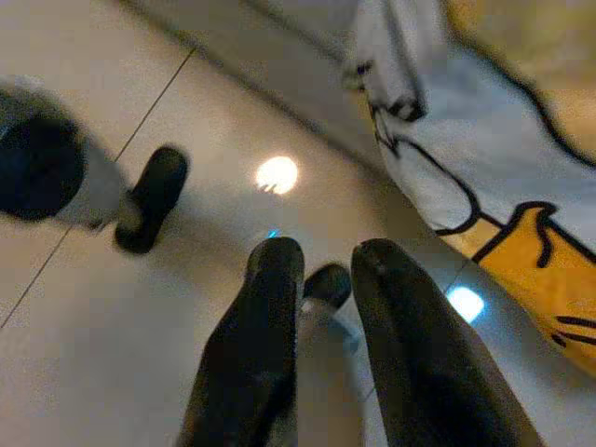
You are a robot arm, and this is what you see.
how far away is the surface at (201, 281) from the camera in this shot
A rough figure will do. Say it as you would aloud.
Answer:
sixty-two centimetres
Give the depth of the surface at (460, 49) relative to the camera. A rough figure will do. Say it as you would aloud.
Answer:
twenty centimetres
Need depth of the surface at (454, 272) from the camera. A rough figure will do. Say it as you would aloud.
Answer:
sixty centimetres
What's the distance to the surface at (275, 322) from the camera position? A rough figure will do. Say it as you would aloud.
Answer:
seven centimetres
